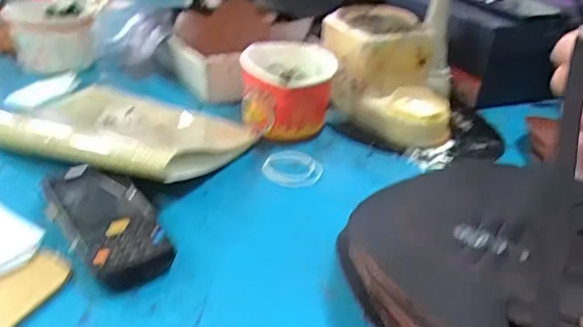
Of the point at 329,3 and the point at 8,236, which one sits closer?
the point at 8,236

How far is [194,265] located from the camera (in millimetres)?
420

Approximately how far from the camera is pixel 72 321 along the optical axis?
367mm

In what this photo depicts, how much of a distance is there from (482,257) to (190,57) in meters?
0.483

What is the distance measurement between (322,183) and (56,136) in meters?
0.282

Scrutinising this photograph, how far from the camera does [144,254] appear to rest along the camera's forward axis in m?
0.393

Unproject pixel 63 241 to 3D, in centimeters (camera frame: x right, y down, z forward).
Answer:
(-18.2, 6.2, 41.5)

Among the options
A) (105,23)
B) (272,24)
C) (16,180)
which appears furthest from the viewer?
(105,23)

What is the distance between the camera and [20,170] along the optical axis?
49.6 cm

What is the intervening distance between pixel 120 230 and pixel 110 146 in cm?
13.4

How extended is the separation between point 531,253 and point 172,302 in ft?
0.839

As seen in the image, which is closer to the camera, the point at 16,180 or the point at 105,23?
the point at 16,180

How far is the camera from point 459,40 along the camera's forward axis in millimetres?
692

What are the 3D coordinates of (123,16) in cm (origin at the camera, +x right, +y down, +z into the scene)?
(-36.6, -32.2, 113.6)

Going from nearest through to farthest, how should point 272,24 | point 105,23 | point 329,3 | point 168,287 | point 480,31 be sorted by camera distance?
point 168,287 < point 480,31 < point 272,24 < point 329,3 < point 105,23

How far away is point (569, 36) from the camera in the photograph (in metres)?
0.304

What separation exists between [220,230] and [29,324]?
6.43 inches

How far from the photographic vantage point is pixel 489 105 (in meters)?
0.693

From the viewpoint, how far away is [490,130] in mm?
648

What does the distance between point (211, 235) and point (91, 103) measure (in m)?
0.278

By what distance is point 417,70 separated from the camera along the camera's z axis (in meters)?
0.679

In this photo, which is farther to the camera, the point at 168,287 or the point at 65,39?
the point at 65,39

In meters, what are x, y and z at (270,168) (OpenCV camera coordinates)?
(-0.022, 0.005, 0.549)
